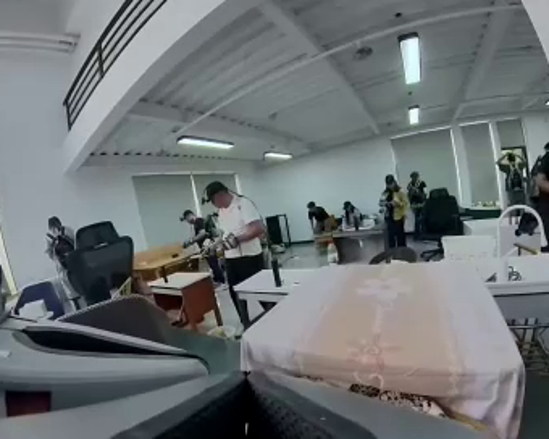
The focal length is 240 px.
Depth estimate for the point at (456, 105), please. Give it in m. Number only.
4.13
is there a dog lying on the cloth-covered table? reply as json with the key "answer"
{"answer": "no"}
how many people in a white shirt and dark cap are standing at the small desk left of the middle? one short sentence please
there is one person like that.
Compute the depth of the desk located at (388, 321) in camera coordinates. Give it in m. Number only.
0.53
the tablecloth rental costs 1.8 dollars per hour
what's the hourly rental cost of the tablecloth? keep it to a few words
1.8 dollars per hour
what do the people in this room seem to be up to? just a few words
working with things at desks
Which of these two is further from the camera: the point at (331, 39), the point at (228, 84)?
point at (228, 84)
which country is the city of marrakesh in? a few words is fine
it's in morocco
